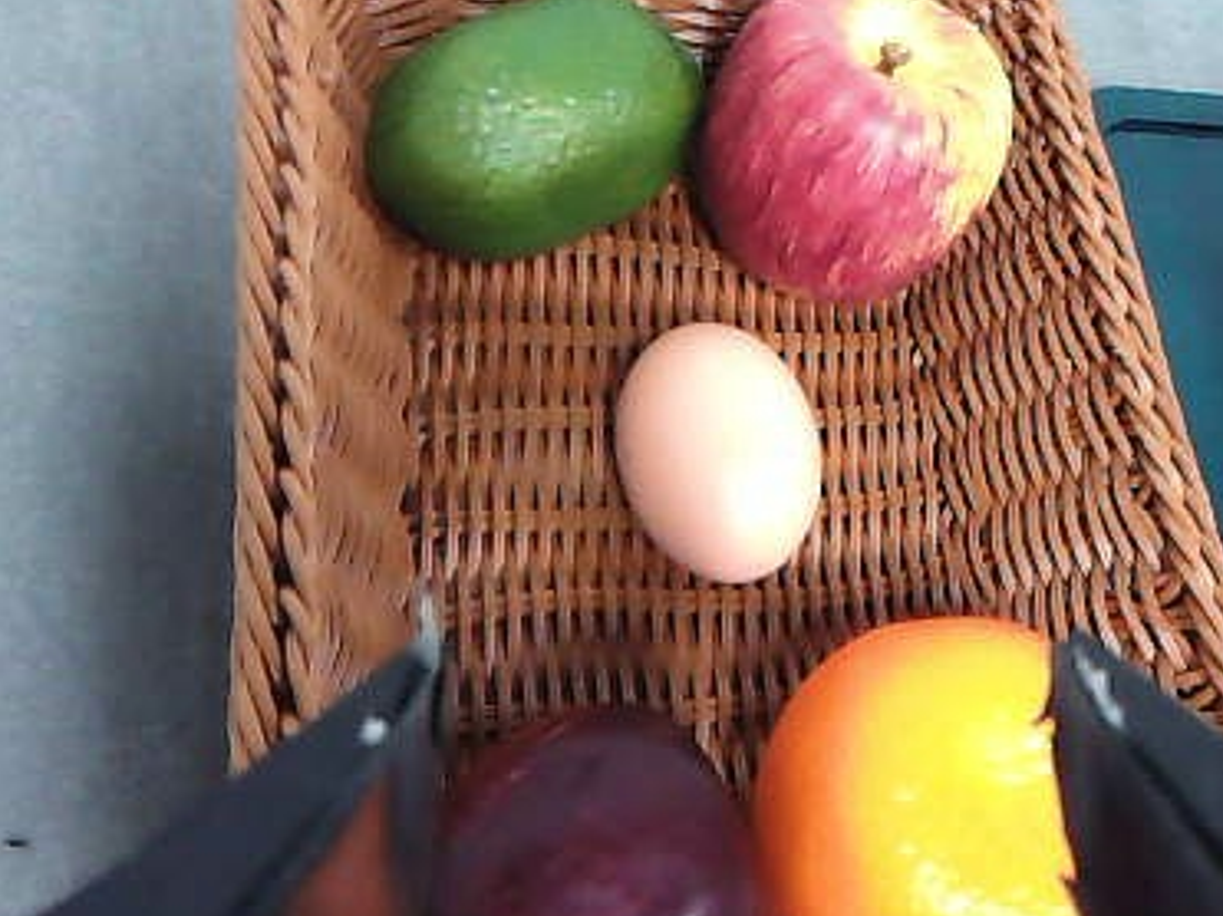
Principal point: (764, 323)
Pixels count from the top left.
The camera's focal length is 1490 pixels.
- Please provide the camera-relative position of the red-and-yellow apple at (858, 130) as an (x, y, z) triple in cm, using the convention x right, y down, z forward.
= (2.0, -4.2, 32.4)
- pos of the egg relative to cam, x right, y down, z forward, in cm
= (-1.0, 2.6, 31.1)
